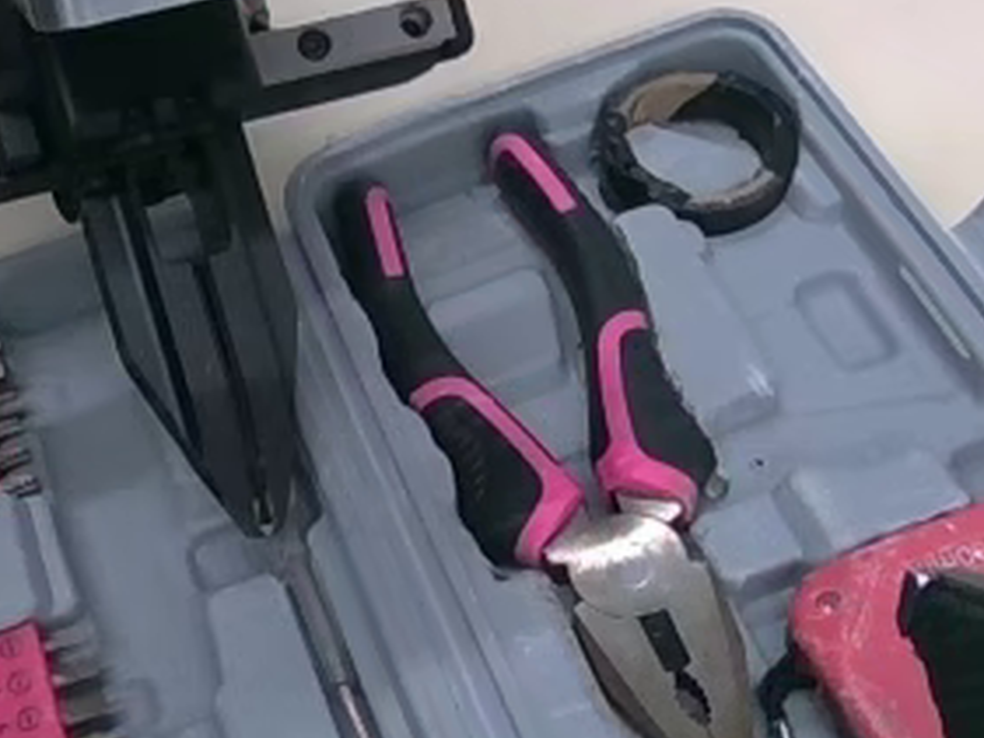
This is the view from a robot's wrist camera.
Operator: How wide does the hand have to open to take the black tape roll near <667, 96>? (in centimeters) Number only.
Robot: 4.3
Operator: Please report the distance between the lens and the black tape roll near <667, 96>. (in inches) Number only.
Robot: 12.3
